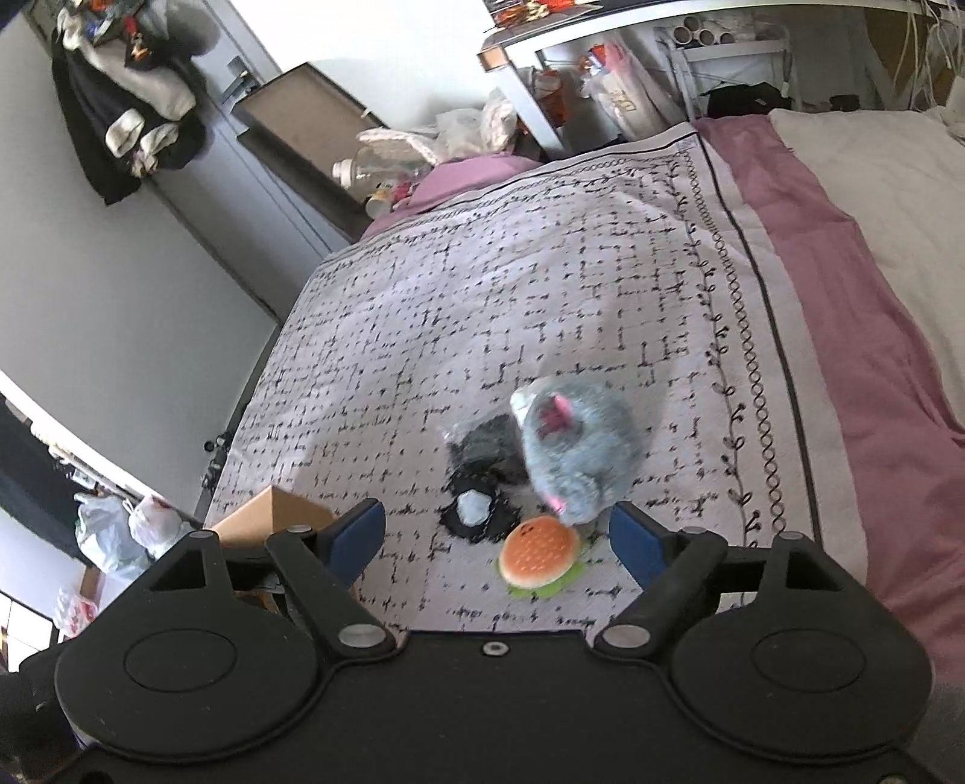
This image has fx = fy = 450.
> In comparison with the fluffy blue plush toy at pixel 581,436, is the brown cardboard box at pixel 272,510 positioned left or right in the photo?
Left
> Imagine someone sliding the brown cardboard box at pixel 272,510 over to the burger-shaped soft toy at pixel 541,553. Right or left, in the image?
Right
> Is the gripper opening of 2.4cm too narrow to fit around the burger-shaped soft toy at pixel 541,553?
Yes
